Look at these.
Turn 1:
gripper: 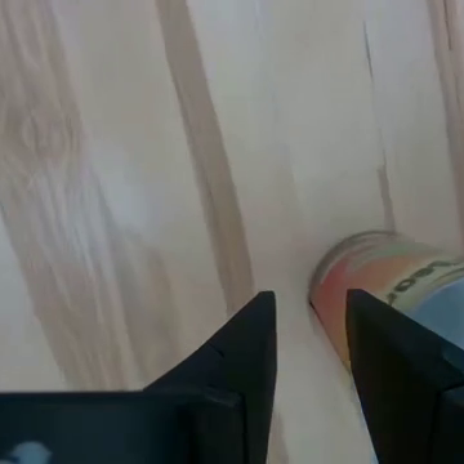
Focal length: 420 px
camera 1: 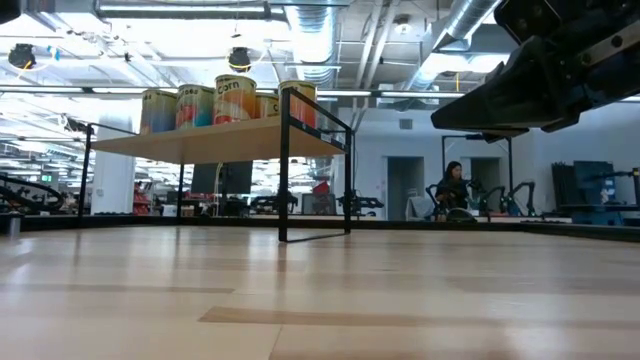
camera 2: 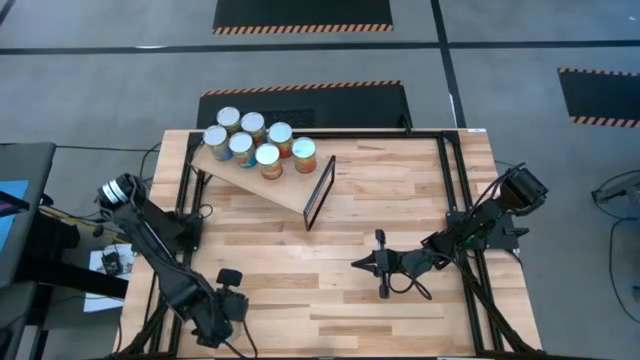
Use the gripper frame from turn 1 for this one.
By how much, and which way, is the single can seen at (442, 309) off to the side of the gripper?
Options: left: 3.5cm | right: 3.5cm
right: 3.5cm
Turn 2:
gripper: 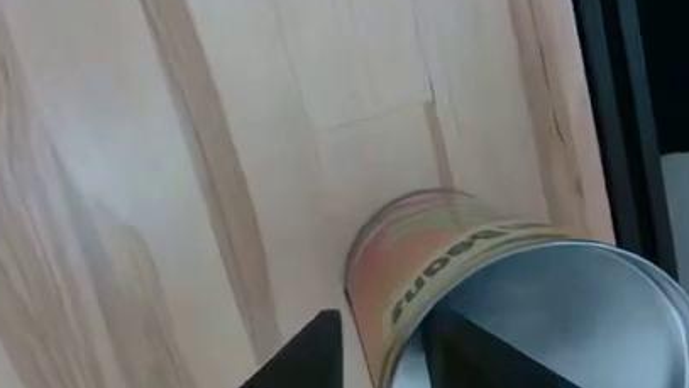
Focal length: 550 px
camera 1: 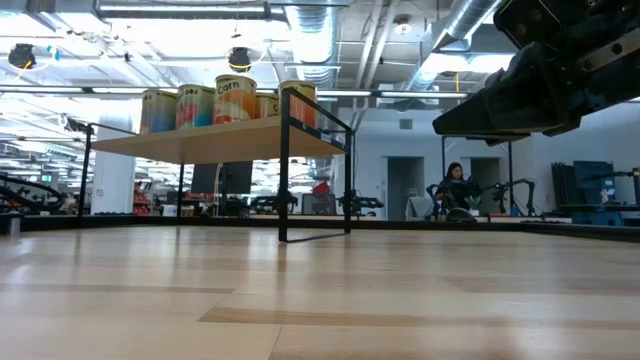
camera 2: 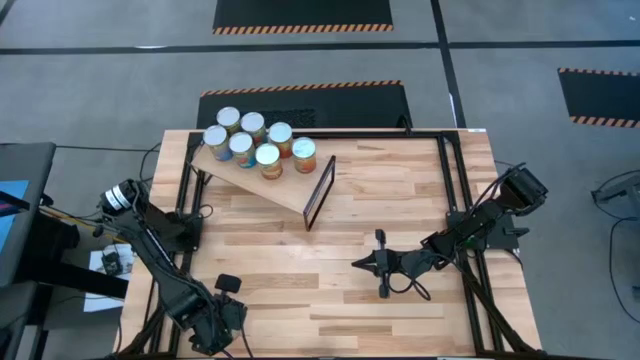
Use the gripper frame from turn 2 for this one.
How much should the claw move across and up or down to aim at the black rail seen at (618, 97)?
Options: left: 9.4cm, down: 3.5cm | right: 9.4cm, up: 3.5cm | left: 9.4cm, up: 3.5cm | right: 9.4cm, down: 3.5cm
right: 9.4cm, up: 3.5cm
